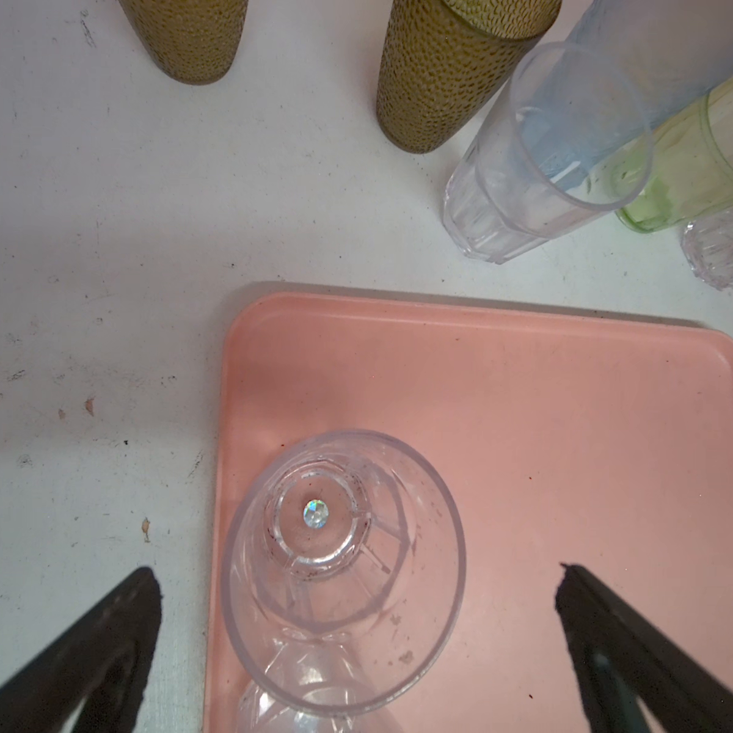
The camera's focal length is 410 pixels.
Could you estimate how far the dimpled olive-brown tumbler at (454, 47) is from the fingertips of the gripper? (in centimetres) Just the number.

21.5

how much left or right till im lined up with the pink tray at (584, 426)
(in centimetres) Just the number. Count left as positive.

-15.4

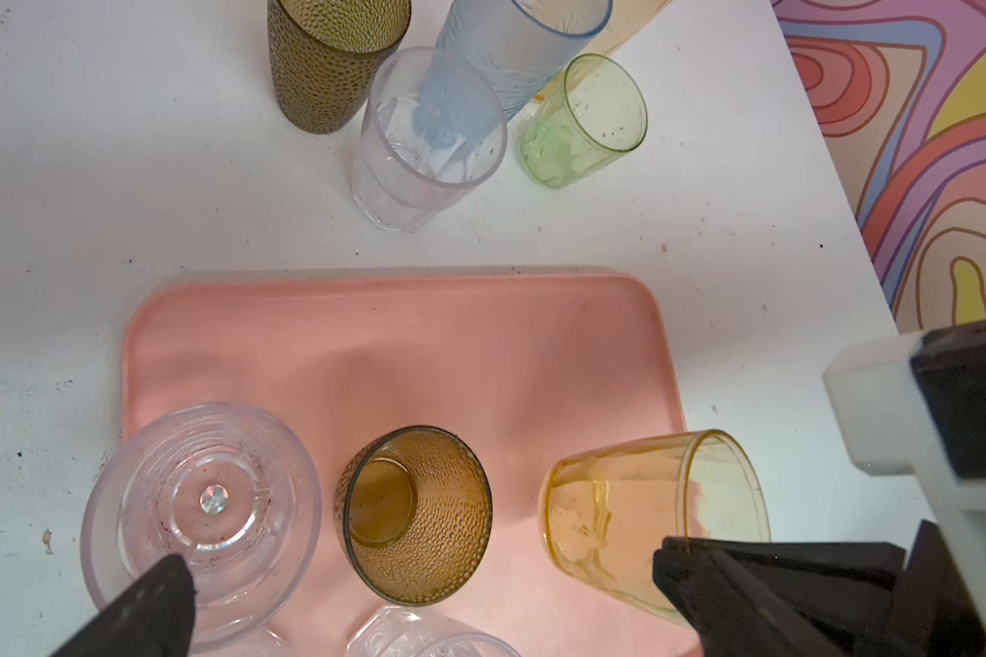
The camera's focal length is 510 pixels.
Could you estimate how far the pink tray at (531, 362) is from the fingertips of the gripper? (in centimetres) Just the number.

28.8

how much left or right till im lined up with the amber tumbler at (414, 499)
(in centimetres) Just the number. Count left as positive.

+1.4

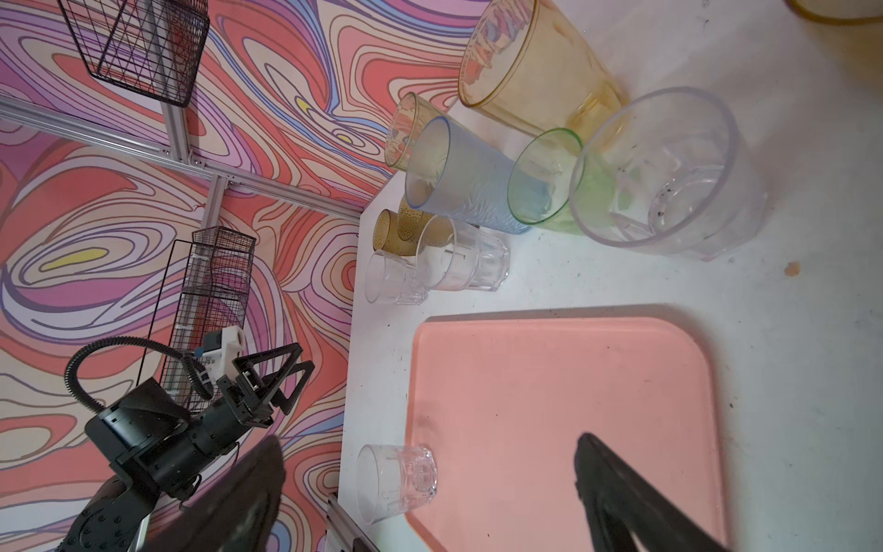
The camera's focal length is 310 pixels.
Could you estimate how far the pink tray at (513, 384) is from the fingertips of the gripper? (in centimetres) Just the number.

26.5

